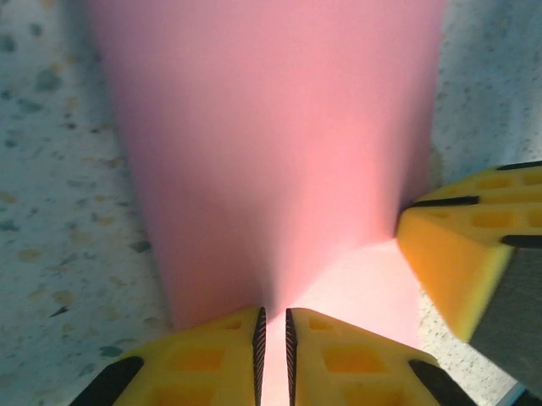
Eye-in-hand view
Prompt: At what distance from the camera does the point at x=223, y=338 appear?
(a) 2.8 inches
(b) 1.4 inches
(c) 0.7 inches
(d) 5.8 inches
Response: (a) 2.8 inches

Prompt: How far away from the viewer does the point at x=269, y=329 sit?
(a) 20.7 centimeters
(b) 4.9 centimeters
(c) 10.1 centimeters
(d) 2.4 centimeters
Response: (c) 10.1 centimeters

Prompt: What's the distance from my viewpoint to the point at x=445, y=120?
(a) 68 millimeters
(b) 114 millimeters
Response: (b) 114 millimeters

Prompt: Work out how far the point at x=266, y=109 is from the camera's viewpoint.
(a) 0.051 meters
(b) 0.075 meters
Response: (b) 0.075 meters

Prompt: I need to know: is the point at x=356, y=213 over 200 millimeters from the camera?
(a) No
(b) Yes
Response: (a) No

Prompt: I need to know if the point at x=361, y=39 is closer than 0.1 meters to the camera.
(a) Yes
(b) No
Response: (a) Yes

